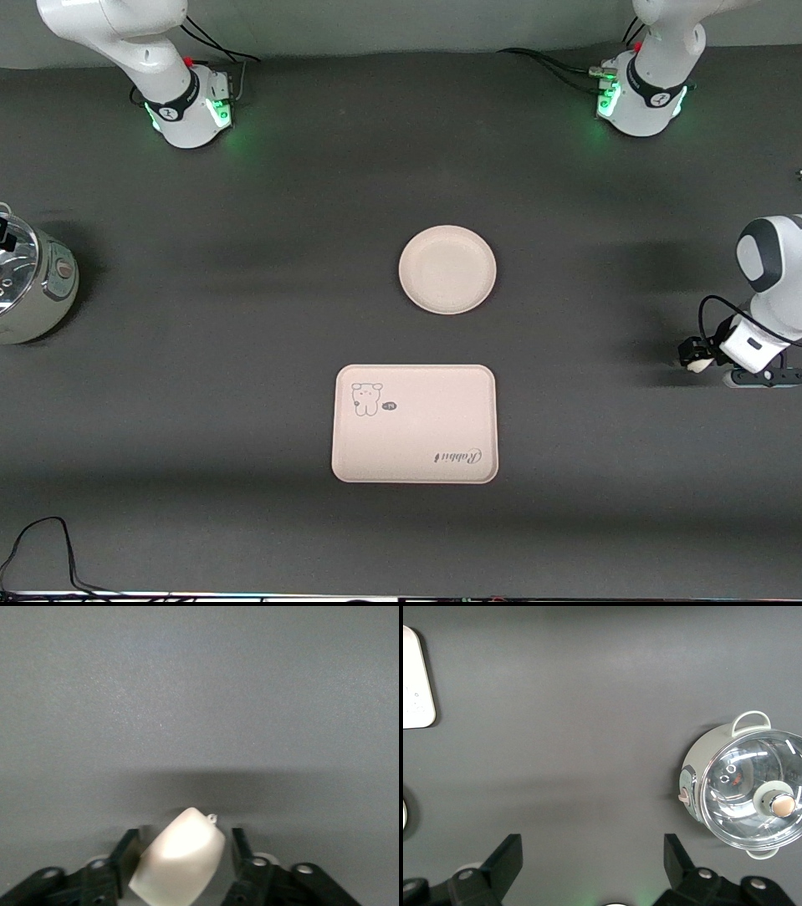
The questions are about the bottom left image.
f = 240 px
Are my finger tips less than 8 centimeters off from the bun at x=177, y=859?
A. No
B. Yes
B
